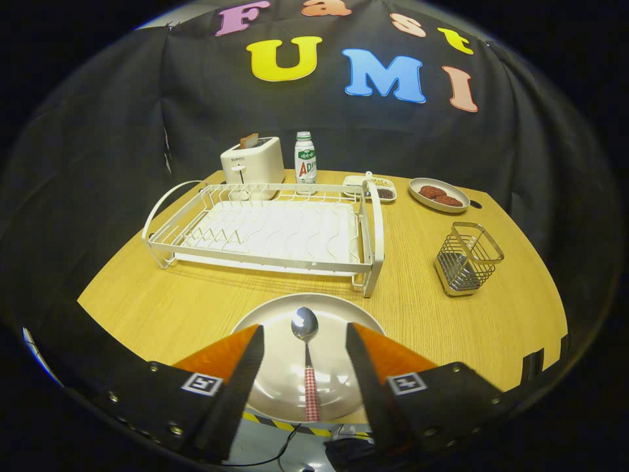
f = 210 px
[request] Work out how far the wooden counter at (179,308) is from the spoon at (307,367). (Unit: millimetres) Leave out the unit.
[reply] 232
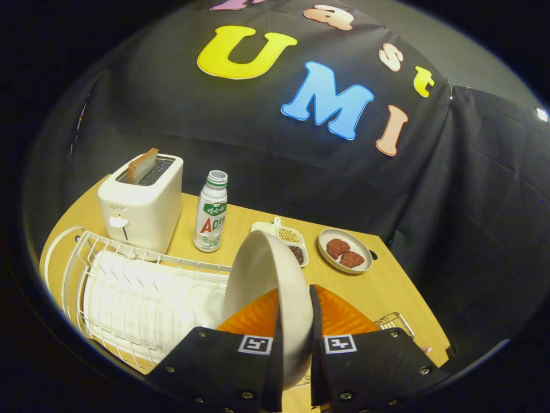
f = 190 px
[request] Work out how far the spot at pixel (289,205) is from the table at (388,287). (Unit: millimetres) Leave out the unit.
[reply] 554
